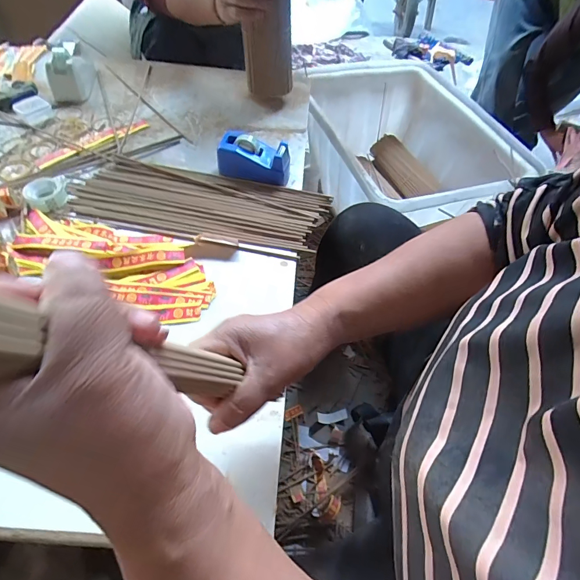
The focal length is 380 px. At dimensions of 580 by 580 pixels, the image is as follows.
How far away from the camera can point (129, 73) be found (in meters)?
0.731

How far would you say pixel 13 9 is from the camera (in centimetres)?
105.9

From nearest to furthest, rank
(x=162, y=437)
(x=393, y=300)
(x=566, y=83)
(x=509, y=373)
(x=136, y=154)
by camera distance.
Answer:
(x=162, y=437) → (x=509, y=373) → (x=393, y=300) → (x=136, y=154) → (x=566, y=83)

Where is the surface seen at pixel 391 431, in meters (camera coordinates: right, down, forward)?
(0.106, 0.146, 0.386)

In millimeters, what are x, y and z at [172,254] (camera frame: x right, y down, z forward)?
(-138, -43, 450)

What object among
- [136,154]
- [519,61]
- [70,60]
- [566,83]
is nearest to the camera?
[136,154]

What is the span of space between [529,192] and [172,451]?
0.300m

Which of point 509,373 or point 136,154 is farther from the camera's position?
point 136,154

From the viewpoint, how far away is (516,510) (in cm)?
16.7

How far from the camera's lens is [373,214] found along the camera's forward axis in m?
0.498

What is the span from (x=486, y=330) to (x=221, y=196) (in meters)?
0.397

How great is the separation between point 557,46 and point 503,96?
23.7cm

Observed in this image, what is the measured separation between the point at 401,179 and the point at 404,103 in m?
0.235

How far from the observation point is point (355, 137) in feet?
4.008

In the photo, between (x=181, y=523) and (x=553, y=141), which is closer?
(x=181, y=523)

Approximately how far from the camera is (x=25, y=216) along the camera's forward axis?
1.582ft

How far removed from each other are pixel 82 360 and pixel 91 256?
0.354 m

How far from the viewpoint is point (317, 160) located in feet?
3.278

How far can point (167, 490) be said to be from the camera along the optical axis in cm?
14.2

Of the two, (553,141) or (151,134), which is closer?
(151,134)

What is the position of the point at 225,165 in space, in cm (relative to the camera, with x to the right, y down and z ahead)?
(-9.1, -17.7, 53.3)

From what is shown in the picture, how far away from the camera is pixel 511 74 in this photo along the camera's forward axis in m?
1.076

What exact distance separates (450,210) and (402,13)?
214.8cm
